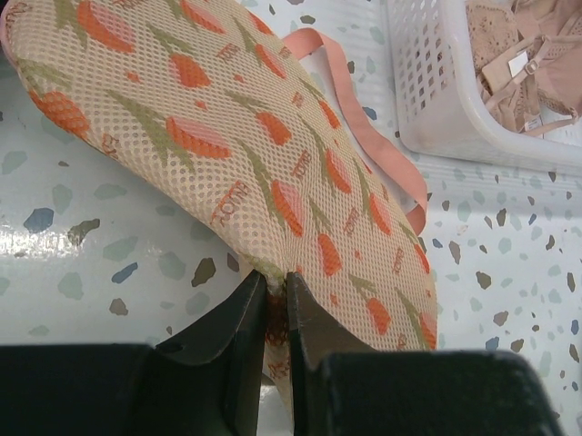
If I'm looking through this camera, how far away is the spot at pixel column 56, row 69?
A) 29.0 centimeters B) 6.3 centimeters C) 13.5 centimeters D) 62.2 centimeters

C

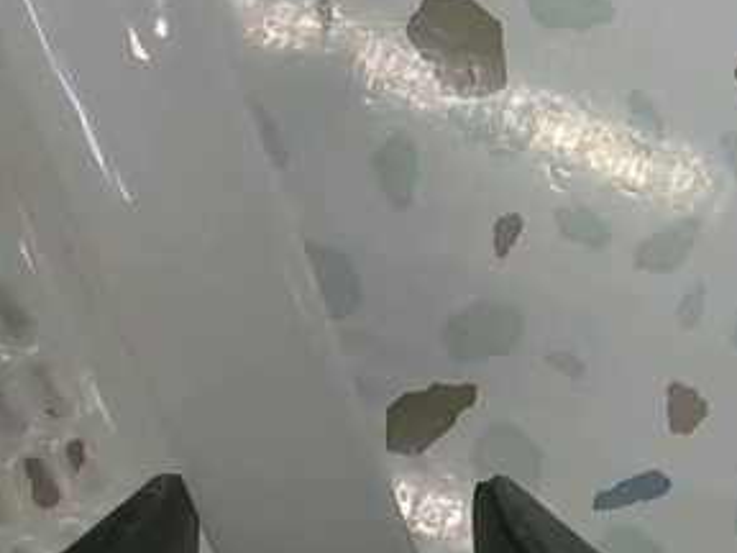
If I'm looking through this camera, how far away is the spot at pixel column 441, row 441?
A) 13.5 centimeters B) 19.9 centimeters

B

